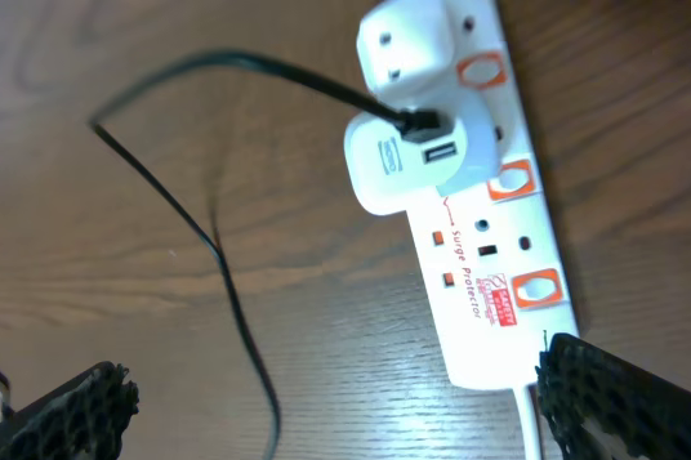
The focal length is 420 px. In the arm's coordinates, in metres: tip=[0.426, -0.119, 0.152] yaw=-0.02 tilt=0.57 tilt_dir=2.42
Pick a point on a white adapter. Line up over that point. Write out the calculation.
White adapter: at (460, 179)
Spot straight below the gripper: (435, 279)
Offset right in the picture ≈ 0.016 m
Offset up in the picture ≈ 0.050 m
Picture right, in the arm's axes = (cos(yaw), sin(yaw)) = (cos(-0.02), sin(-0.02)) = (1.000, -0.020)
Picture up, in the arm's axes = (-sin(yaw), cos(yaw)) = (0.020, 1.000)
Move = offset right * picture right + offset up * picture up = 0.016 * (1.000, -0.020) + 0.050 * (0.020, 1.000) = (0.017, 0.050) m
Goal = tip + move = (0.426, -0.119) + (0.017, 0.050) = (0.443, -0.069) m
Distance to move = sqrt(0.017^2 + 0.050^2) = 0.053 m
Lined up before moving (within 0.02 m)? 0.053 >= 0.02, so no
